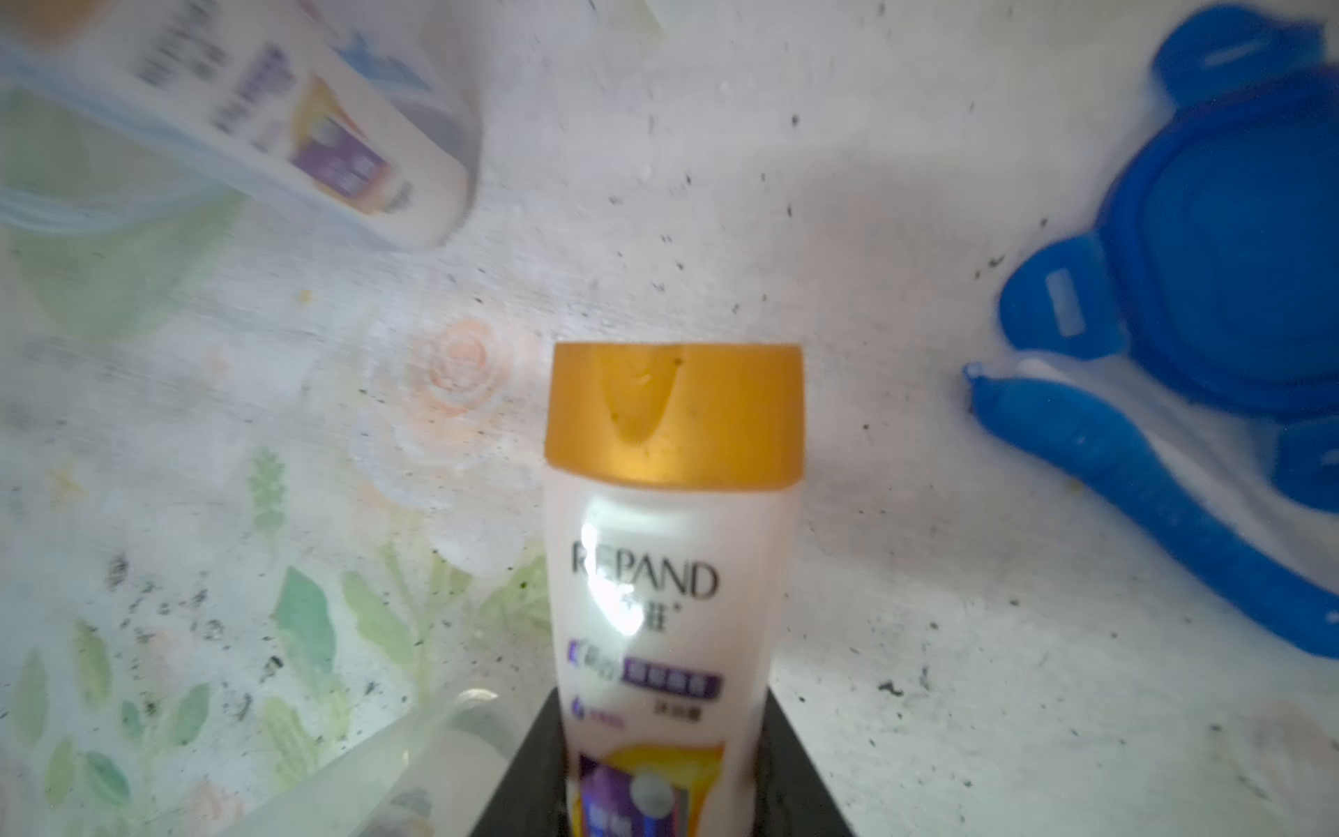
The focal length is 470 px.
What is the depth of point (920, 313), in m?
0.149
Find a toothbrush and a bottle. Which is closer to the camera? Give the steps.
Toothbrush: at (1159, 471), depth ≈ 12.3 cm
Bottle: at (674, 579), depth ≈ 7.2 cm
Compare the depths: 7.2 < 12.3
Closer to the camera: bottle
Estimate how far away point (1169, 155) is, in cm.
13.0
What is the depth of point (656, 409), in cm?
7.1
